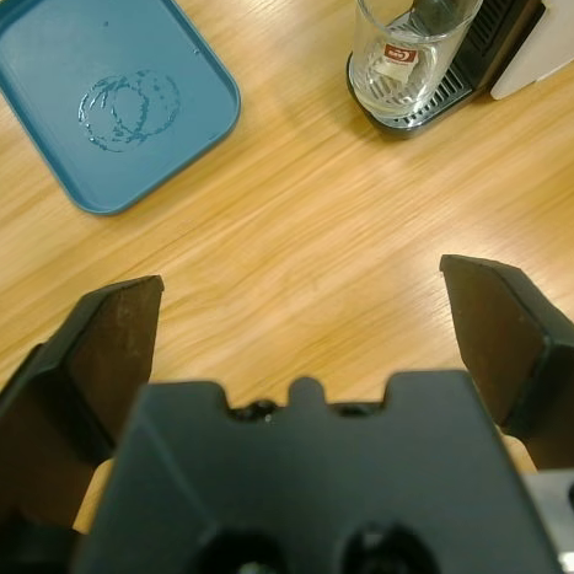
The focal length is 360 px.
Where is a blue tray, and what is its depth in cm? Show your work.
Pixel: (113, 82)
Opposite edges: (27, 130), (185, 17)
Apparent span = sqrt((185 - 27)^2 + (130 - 17)^2) = 194 px
Physical span: about 17.0 cm
Distance from the camera = focal length * physical span / apparent span = 360 * 17.0 / 194 = 31.5 cm
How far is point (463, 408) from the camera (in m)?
0.05
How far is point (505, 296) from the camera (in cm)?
8.7
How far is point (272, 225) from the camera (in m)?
0.31
